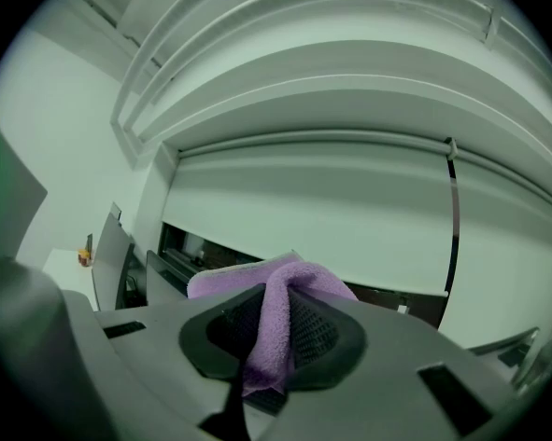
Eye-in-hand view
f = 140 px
### Compare the depth of the surface at (200, 223) and the cloth at (276, 322); which is closer to the camera?
The cloth at (276, 322).

### How far into the scene is the surface at (279, 316), counting from the camera?
0.096 m.

### The surface at (235, 157) — depth?
0.785 m.

### How far is the surface at (171, 242) from where the picture was taken?
1.097 m.

### Can you tell me whether the surface at (261, 251) or the surface at (250, 176) is closer to the camera?
The surface at (261, 251).

### What distance is the surface at (156, 250) from the camera at?
1.025 m.

